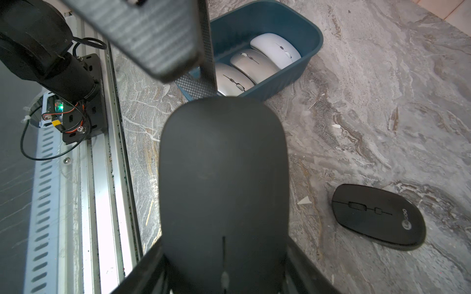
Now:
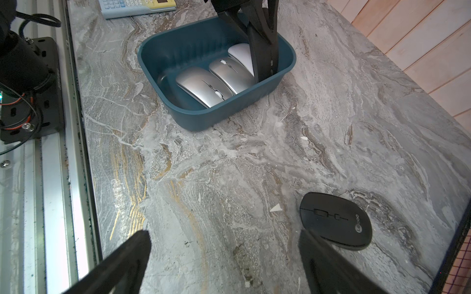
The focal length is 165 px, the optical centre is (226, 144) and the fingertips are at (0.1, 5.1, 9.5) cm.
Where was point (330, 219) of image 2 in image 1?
[369, 213]
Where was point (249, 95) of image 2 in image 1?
[272, 84]
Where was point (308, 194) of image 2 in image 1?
[341, 186]
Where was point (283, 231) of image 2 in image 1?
[313, 225]
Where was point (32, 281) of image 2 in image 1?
[88, 255]
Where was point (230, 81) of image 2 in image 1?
[252, 72]
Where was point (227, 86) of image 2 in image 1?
[249, 78]
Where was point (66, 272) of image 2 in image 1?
[113, 250]
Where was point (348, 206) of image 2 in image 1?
[394, 200]
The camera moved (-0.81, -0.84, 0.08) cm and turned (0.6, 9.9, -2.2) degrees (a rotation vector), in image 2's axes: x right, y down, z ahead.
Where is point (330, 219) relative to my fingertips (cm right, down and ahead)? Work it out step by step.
Match in image 1: (369, 213)
Lens distortion: small
Without the rotation = (369, 213) rotated by (-0.6, -9.9, 2.2) degrees = (323, 211)
Shift in y = 211 − 219 = -8 px, too small to triangulate
Depth ≈ 21.6 cm
Right of the camera ≈ 13.7 cm
Down from the camera ≈ 9.1 cm
Offset = (right, down, depth) − fingertips = (13.7, 9.1, 21.6) − (0.1, 5.1, 9.5) = (13.6, 4.0, 12.1) cm
Between the fingers? no
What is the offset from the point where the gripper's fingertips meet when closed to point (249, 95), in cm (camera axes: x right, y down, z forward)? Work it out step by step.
Match in image 1: (272, 84)
Lens distortion: small
Without the rotation = (272, 84) rotated by (-0.6, -9.9, 2.2) degrees = (244, 89)
Shift in y = 89 − 95 = -6 px, too small to triangulate
Depth ≈ 25.2 cm
Right of the camera ≈ 3.6 cm
Down from the camera ≈ -7.0 cm
Offset = (right, down, depth) − fingertips = (3.6, -7.0, 25.2) − (0.1, 5.1, 9.5) = (3.5, -12.1, 15.7) cm
Between the fingers? no
